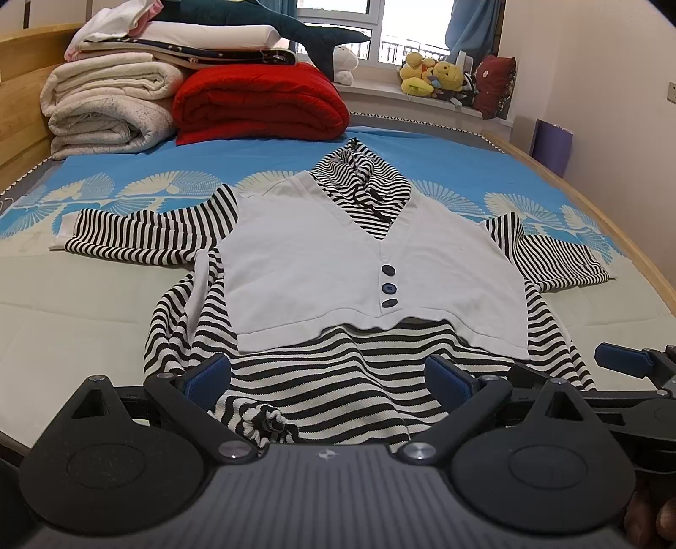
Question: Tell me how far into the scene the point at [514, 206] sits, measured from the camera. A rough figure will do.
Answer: The camera is 73cm from the point at [514, 206].

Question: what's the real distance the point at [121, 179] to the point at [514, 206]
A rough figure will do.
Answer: I'd say 106cm.

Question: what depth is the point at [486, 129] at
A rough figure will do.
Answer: About 140cm.

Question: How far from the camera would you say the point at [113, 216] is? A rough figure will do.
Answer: 45cm.

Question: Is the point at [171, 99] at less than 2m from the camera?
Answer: yes

